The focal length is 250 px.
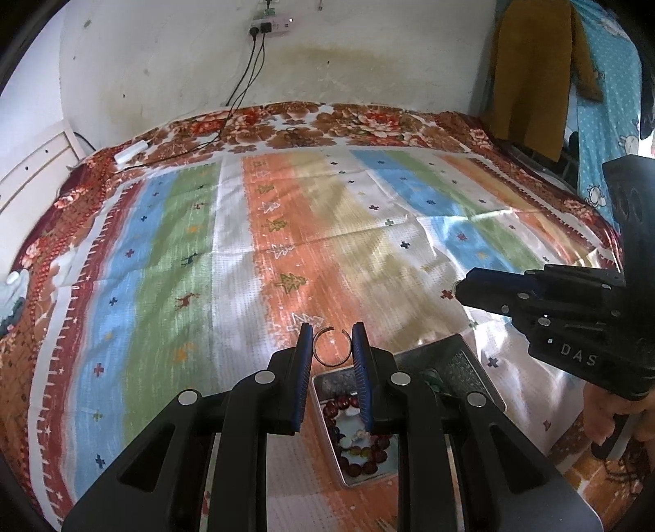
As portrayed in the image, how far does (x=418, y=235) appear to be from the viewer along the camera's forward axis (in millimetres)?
409

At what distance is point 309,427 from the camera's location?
0.20m

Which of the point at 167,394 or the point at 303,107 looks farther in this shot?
the point at 303,107

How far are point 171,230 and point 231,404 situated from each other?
42.3 cm

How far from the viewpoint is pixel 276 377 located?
0.08m

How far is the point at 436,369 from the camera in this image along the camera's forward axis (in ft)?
0.74

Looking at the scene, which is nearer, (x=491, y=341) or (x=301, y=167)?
(x=491, y=341)

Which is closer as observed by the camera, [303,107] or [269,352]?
[269,352]

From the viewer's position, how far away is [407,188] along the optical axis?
539mm

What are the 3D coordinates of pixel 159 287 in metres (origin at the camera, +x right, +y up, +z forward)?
(-0.242, -0.023, 0.293)

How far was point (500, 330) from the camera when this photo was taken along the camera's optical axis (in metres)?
0.28

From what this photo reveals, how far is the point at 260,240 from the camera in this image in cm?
38.2

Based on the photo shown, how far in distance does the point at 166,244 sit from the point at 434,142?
3.339 feet

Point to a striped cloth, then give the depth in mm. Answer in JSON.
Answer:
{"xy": [287, 229], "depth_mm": 405}

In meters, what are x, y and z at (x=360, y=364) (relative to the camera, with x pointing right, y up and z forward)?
(0.010, -0.035, 0.088)

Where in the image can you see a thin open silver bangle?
(331, 348)

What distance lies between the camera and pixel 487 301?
13.3 centimetres

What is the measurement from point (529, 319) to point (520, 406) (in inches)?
7.41

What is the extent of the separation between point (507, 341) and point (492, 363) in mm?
49

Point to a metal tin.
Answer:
(328, 434)
